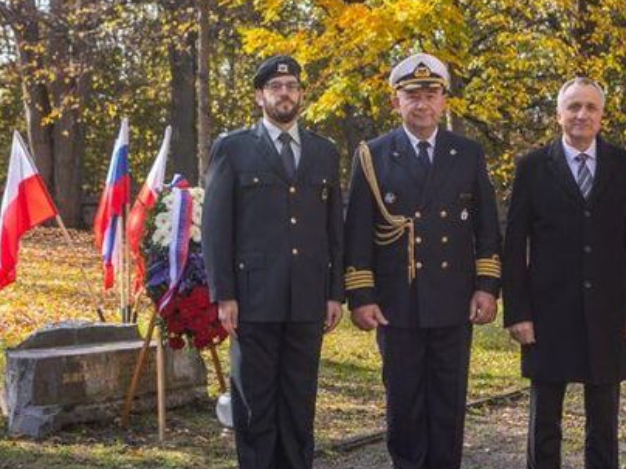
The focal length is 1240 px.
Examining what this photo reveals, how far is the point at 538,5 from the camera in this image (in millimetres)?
15150

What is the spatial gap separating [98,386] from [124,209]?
1404mm

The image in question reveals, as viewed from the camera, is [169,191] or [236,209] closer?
[236,209]

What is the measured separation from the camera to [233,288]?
18.1ft

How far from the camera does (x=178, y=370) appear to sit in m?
8.87

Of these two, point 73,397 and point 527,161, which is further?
point 73,397

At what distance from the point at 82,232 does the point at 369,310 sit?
2026 centimetres

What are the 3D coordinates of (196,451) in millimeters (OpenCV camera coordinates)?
(-683, 1278, 7469)

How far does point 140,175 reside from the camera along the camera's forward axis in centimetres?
4109

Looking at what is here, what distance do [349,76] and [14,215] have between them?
4361 millimetres

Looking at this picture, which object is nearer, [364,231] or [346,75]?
[364,231]

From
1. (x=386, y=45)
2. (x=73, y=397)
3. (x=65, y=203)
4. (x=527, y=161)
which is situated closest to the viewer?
(x=527, y=161)

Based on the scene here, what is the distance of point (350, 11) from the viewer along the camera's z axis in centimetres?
1139

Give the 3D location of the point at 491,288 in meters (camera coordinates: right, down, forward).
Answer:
(0.79, 0.24, 5.43)

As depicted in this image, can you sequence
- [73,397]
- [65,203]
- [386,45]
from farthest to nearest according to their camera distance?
[65,203], [386,45], [73,397]

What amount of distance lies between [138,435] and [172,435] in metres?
0.21

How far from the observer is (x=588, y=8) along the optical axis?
1322cm

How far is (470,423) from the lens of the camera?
8540 millimetres

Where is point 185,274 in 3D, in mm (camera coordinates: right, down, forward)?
(-800, 251, 7934)

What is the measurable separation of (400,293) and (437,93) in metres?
0.90

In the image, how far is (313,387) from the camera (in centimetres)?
569

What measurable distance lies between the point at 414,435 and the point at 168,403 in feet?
11.6

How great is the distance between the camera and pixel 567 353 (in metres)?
5.27
